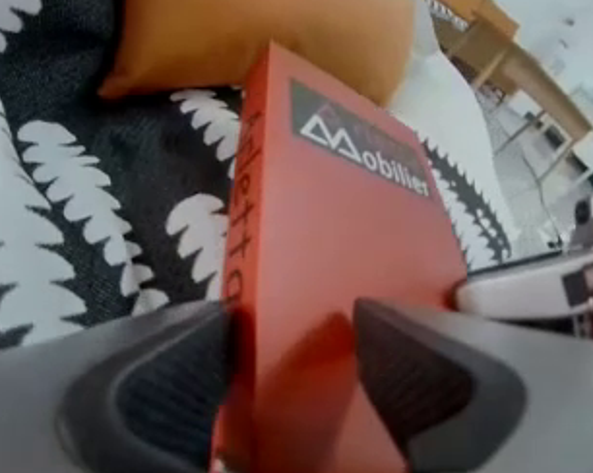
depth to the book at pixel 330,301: 11.7 centimetres
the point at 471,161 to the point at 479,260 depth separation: 6.1 centimetres
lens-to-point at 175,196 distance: 17.8 centimetres
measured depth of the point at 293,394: 10.3 centimetres
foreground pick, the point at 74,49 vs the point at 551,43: the point at 74,49
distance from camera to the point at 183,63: 17.3 centimetres
